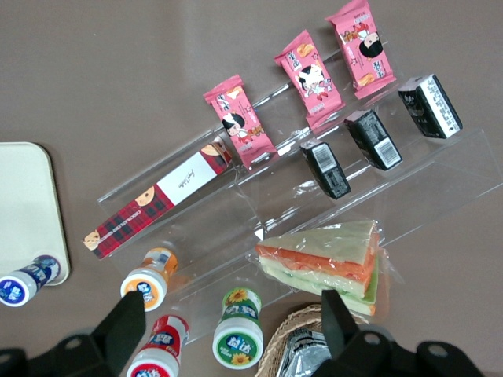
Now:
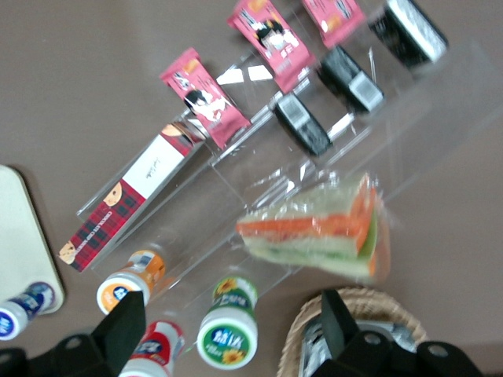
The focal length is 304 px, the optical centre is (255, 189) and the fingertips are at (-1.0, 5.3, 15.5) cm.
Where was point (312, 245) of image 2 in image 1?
[324, 279]
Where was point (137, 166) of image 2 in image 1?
[173, 175]
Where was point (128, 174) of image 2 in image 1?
[162, 181]
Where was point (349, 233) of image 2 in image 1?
[359, 279]
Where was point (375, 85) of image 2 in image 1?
[396, 148]
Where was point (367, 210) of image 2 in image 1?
[373, 258]
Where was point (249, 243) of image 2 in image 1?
[265, 263]
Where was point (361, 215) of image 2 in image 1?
[370, 264]
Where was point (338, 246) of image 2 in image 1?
[348, 286]
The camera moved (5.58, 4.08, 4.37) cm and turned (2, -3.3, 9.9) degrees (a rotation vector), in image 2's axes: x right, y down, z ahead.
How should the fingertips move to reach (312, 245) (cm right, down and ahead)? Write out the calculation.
In image 1: (324, 279)
Lens distortion: small
Corrected for the turn = (324, 279) rotated by (-2, 3.3, -9.9) degrees = (359, 277)
Disparity in x = 359 - 312 = 47 px
Pixels from centre = 359 - 255 = 104 px
Depth = (focal length * move right - pixels from centre * move ahead) / disparity = (304 * 5.58 - 104 * 4.37) / 47 = (1696.32 - 454.48) / 47 = 1241.84 / 47 = 26.4 cm
Right of the camera = (x - centre x) * depth / focal length = (312 - 255) * 26.4 / 304 = 5.0 cm
Down from the camera = (y - centre y) * depth / focal length = (245 - 189) * 26.4 / 304 = 4.9 cm
From the fingertips = (right, down, depth) - fingertips = (5.0, 4.9, 26.4) - (-1.0, 5.3, 15.5) = (6.0, -0.4, 10.9) cm
Between the fingers? no
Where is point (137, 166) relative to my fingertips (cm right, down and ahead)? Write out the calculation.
In image 1: (173, 175)
Lens distortion: small
Corrected for the turn = (173, 175) rotated by (-2, 3.3, -9.9) degrees = (191, 198)
Disparity in x = 191 - 137 = 54 px
Pixels from centre = 191 - 255 = -64 px
Depth = (focal length * move right - pixels from centre * move ahead) / disparity = (304 * 5.58 - (-64) * 4.37) / 54 = (1696.32 - (-279.68)) / 54 = 1976 / 54 = 36.6 cm
Right of the camera = (x - centre x) * depth / focal length = (137 - 255) * 36.6 / 304 = -14.2 cm
Down from the camera = (y - centre y) * depth / focal length = (166 - 189) * 36.6 / 304 = -2.8 cm
From the fingertips = (right, down, depth) - fingertips = (-14.2, -2.8, 36.6) - (-1.0, 5.3, 15.5) = (-13.2, -8.1, 21.1) cm
Between the fingers? no
